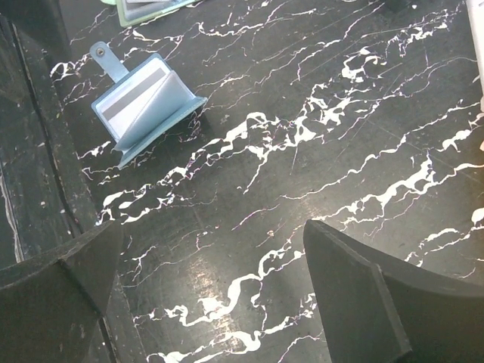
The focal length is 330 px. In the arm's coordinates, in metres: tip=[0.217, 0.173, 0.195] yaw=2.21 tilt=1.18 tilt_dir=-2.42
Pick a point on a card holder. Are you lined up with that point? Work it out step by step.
Card holder: at (156, 102)
Where the gripper would land if it went straight down: (249, 257)
Offset right in the image ~ -0.081 m
Offset up in the image ~ 0.150 m
Image right, in the arm's axes = (cos(yaw), sin(yaw)) = (cos(2.21), sin(2.21)) = (-0.597, 0.803)
Image up, in the arm's axes = (-sin(yaw), cos(yaw)) = (-0.803, -0.597)
Move = offset right * image right + offset up * image up = -0.081 * (-0.597, 0.803) + 0.150 * (-0.803, -0.597) = (-0.072, -0.155) m
Target = tip + move = (0.217, 0.173) + (-0.072, -0.155) = (0.145, 0.018) m
Length of the move = sqrt((-0.072)**2 + (-0.155)**2) = 0.171 m
Lined up (within 0.02 m)? 0.171 >= 0.02, so no
